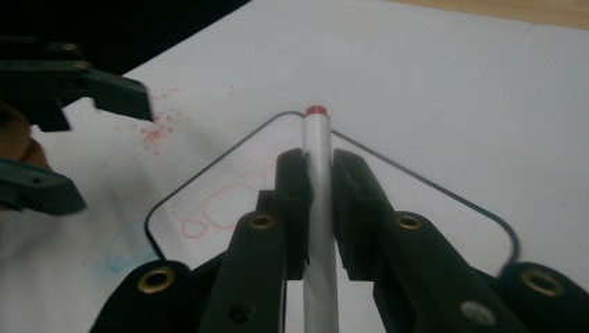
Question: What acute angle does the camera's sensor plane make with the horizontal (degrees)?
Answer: 43 degrees

